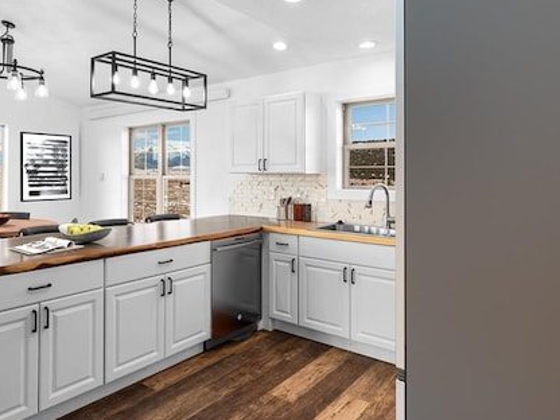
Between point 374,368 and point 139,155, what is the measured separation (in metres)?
4.43

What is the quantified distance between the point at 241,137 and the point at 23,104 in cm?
375

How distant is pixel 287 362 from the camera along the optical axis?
3.04m

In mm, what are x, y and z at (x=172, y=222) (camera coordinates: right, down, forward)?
(-960, 111, 3635)

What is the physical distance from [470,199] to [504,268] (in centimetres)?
12

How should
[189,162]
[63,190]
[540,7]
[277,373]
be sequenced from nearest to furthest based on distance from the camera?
[540,7]
[277,373]
[189,162]
[63,190]

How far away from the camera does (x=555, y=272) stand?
0.70 m

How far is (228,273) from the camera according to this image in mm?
3260

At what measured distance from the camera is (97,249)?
90.7 inches

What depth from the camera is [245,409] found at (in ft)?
7.85

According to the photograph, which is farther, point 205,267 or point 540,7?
point 205,267

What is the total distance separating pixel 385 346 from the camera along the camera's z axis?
307cm

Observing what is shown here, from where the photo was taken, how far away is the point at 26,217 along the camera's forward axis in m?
4.78

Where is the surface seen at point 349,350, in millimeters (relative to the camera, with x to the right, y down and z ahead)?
(514, 1067, 3308)

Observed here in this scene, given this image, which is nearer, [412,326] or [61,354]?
[412,326]

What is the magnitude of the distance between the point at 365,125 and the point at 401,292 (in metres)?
3.37

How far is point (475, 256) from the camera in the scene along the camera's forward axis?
76cm

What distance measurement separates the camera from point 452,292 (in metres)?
0.78

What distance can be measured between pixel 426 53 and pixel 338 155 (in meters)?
3.32

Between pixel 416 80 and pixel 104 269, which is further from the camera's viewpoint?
pixel 104 269

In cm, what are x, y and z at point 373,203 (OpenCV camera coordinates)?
(82, -6, 383)

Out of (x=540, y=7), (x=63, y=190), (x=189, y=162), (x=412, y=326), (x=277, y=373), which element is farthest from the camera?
(x=63, y=190)

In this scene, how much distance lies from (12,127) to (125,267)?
4.47 meters
